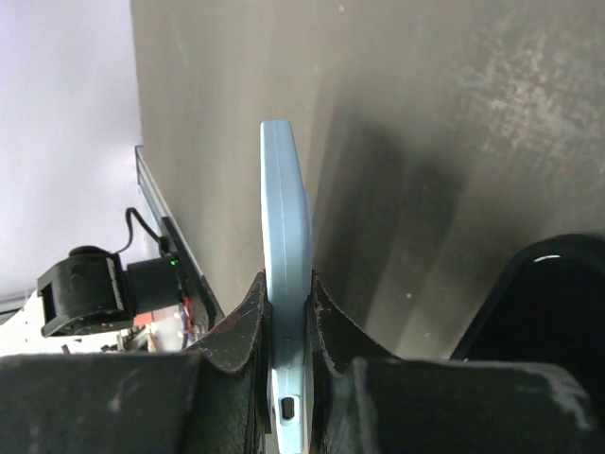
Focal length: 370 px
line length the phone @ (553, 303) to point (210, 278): 34.5 cm
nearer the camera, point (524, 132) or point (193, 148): point (524, 132)
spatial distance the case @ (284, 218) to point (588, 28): 8.1 cm
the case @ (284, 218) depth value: 9.7 cm
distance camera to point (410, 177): 13.2 cm
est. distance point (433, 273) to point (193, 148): 29.1 cm
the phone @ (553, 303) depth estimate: 8.7 cm
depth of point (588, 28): 8.1 cm
